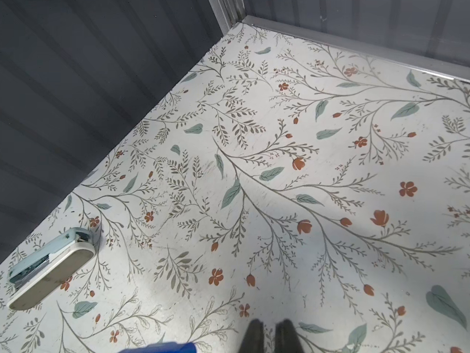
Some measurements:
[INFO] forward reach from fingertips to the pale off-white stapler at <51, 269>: 6.2 inches.
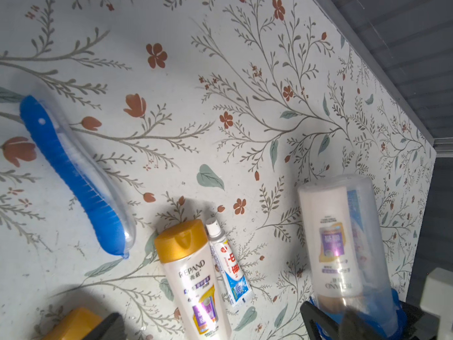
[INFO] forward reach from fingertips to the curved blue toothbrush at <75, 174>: 2.6 inches.
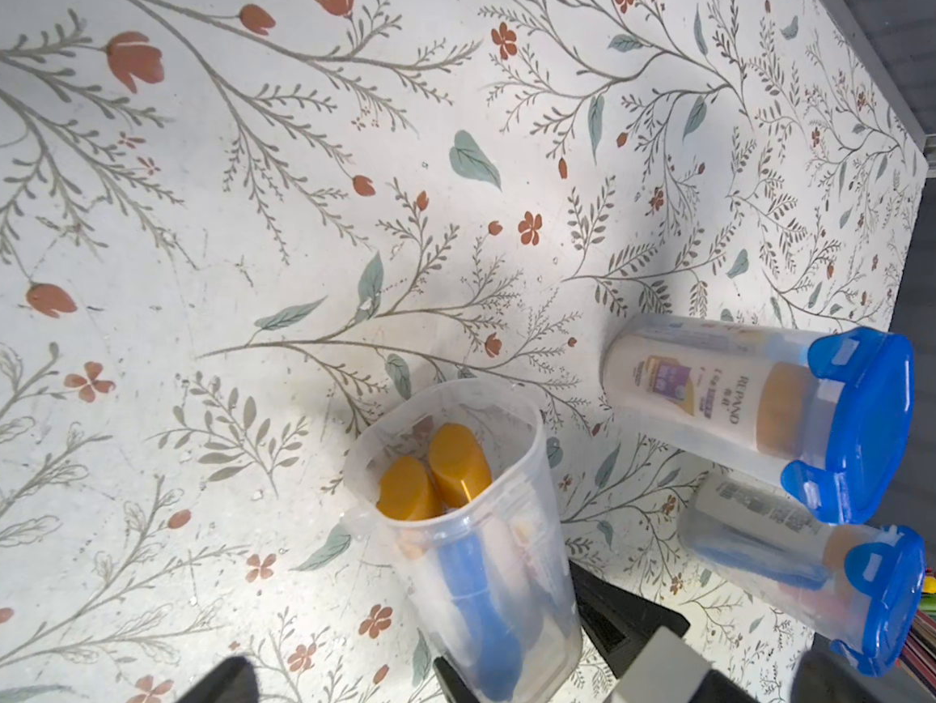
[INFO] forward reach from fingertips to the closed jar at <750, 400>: 6.6 inches.
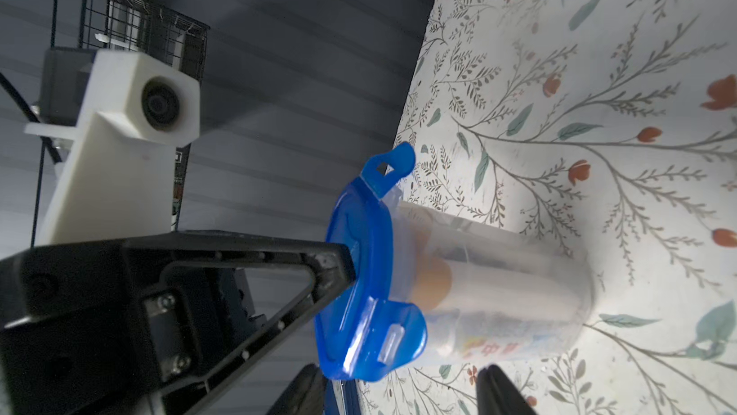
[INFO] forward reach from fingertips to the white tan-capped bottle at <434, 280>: 1.4 inches.
